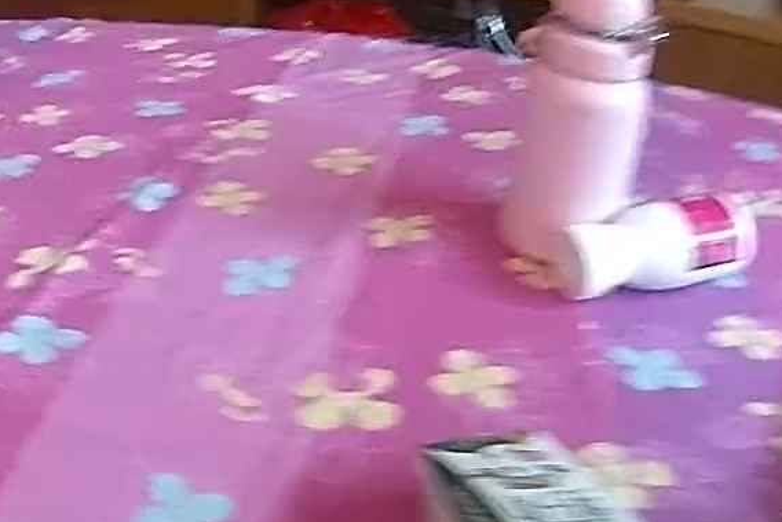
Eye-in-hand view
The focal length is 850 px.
[request] Starting a slow downward pan at the top of the picture, which would a viewer see before the other: the pink bottle at [588, 53] or the small white bottle at [665, 245]?
[a] the pink bottle
[b] the small white bottle
[reply] a
[request] If the photo were rotated 90 degrees clockwise, which would be further right: the small white bottle at [665, 245] or the pink bottle at [588, 53]?
[a] the small white bottle
[b] the pink bottle
[reply] b
[request] Hit the small white bottle at [665, 245] sideways toward the nearest side edge of the frame. Which way is that, right or left?
[a] right
[b] left
[reply] a
[request] A card covers exactly one half of the image, left or right. Which half must it be if the small white bottle at [665, 245] is hidden?
[a] right
[b] left
[reply] a
